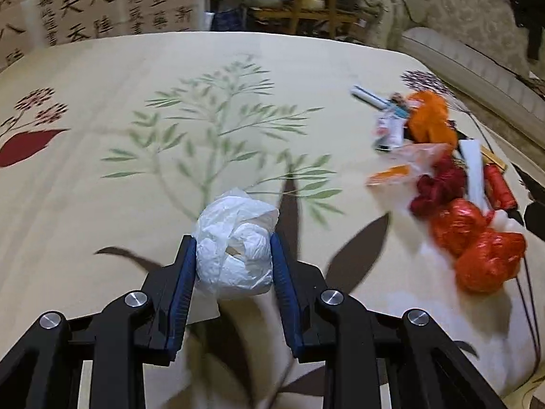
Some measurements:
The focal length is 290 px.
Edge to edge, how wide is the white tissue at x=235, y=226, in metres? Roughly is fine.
0.03 meters
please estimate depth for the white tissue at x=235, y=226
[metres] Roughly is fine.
0.12 meters
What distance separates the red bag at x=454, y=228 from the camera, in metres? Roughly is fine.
0.15 meters
